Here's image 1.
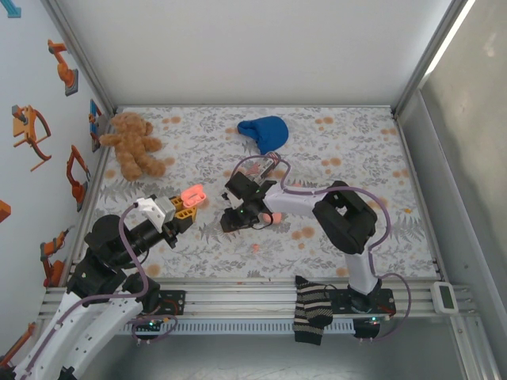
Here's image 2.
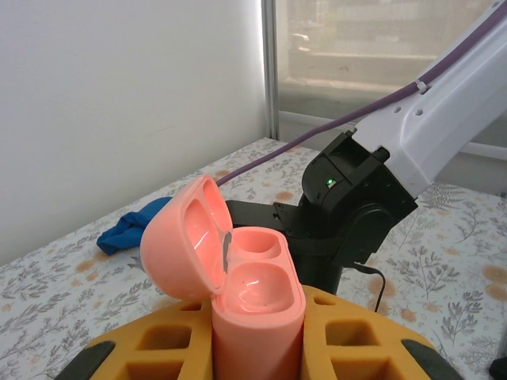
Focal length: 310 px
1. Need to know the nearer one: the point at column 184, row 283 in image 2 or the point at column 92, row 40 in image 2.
point at column 184, row 283 in image 2
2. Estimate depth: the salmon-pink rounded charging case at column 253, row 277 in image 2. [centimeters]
8.1
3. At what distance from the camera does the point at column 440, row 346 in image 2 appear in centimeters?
38.4
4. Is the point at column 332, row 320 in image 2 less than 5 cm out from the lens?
no
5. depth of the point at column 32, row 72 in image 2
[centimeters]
55.6
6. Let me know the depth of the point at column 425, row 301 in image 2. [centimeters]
44.1
